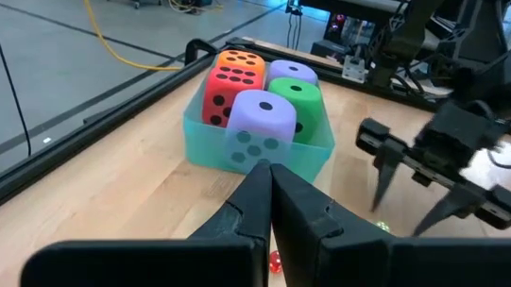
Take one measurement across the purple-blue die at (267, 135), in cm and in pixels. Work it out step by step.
Actual size ~ 7.3 cm
Endpoints: (228, 124), (290, 142)
Apparent size = sqrt((290 - 228)**2 + (142 - 124)**2) = 65 px
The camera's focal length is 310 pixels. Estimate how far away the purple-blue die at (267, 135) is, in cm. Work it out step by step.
Distance = focal length * actual size / apparent size = 310 * 7.3 / 65 = 34.8 cm
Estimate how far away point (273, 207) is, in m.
0.09
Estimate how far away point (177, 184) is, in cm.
34.9
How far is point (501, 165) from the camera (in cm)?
49.0
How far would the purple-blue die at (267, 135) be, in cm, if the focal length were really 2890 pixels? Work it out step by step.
Distance = focal length * actual size / apparent size = 2890 * 7.3 / 65 = 324.6 cm
